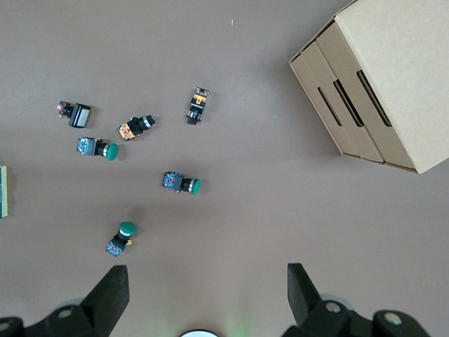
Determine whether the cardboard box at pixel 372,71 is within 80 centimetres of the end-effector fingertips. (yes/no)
Yes
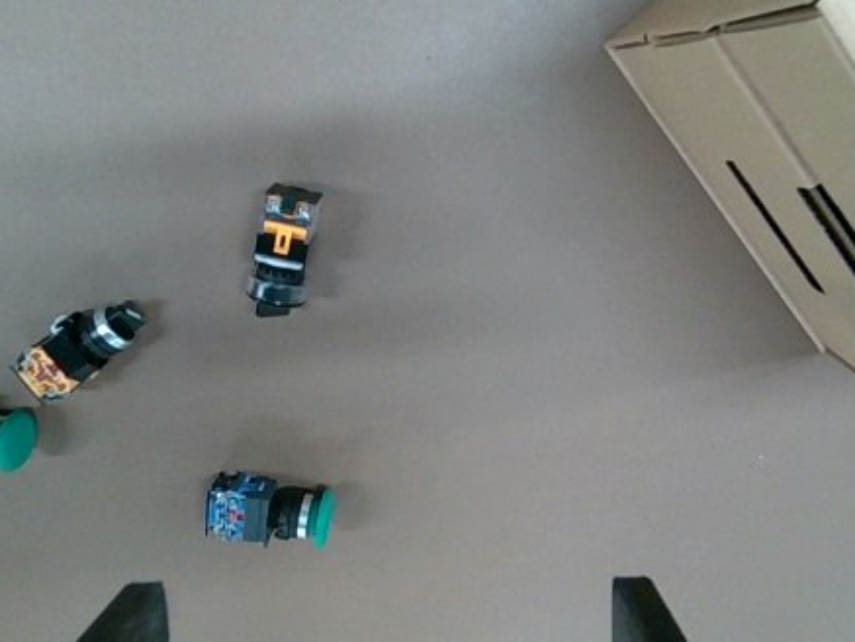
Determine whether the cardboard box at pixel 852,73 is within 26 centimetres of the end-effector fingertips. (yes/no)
Yes
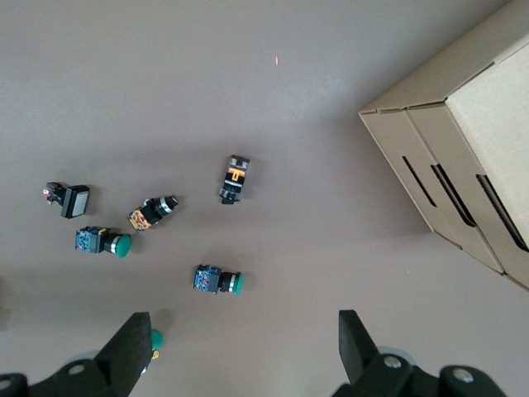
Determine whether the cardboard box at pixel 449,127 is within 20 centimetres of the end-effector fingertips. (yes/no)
No
